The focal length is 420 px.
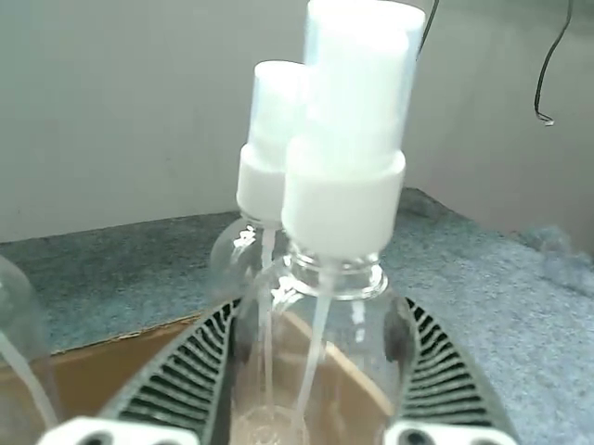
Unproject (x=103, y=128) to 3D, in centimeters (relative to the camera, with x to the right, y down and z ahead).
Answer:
(-15.8, -7.3, 32.5)

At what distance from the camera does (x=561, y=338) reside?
25.7 centimetres

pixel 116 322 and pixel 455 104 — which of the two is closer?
pixel 116 322

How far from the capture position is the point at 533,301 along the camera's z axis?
0.295 m

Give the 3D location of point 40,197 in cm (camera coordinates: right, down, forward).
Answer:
(-20.4, -1.9, 32.0)

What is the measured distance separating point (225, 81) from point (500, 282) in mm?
275

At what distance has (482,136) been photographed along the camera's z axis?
551 millimetres

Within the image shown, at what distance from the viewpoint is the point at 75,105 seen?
31.0 cm

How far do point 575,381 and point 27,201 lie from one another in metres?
0.380

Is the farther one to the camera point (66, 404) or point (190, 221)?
point (190, 221)

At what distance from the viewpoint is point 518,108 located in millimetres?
566

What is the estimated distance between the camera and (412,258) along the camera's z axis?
342mm

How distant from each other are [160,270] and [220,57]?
7.16 inches

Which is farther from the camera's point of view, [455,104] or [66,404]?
[455,104]

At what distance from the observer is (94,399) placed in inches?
6.53

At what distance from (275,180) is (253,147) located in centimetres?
1.1

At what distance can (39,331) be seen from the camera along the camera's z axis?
228mm

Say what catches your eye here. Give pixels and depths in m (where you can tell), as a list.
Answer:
- capped bottle (324, 362)
- neighbour bottle (269, 175): 0.115 m
